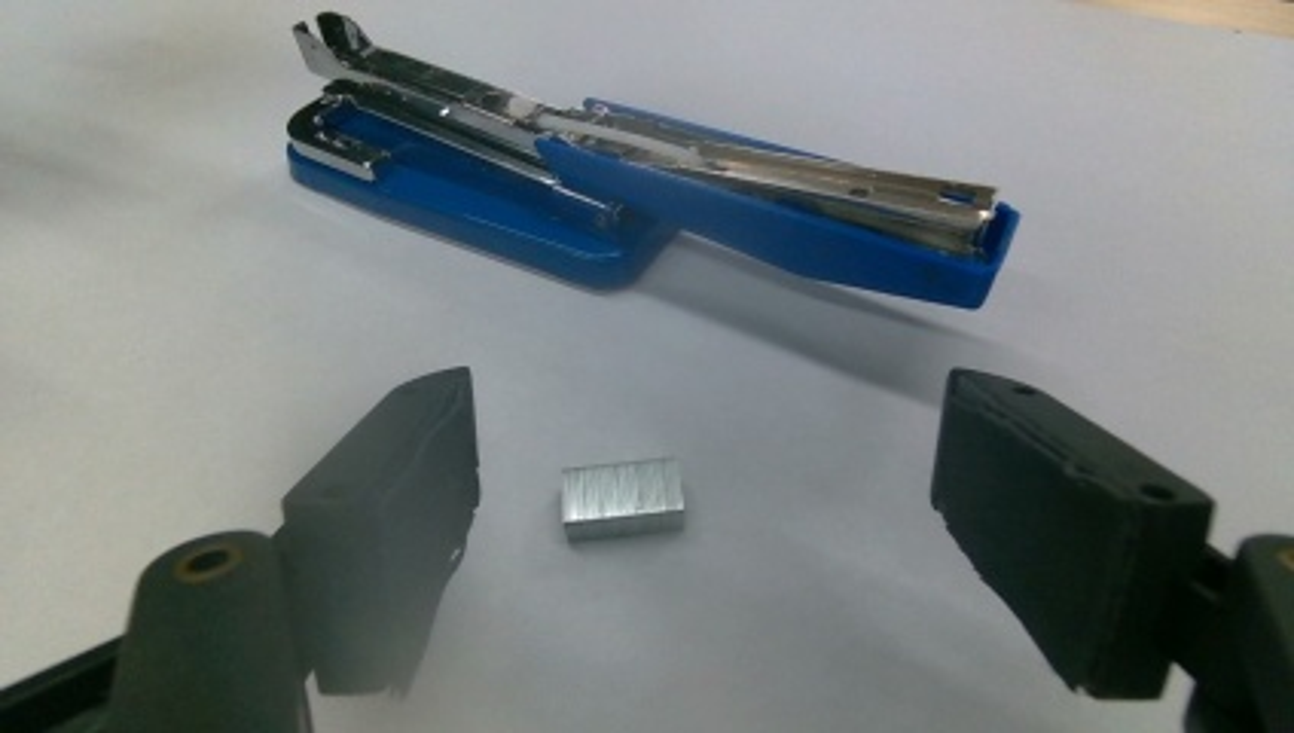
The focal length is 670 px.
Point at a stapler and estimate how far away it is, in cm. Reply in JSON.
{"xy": [553, 187], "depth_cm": 17.7}
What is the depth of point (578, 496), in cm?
13.4
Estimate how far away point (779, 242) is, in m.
0.150
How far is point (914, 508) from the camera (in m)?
0.134
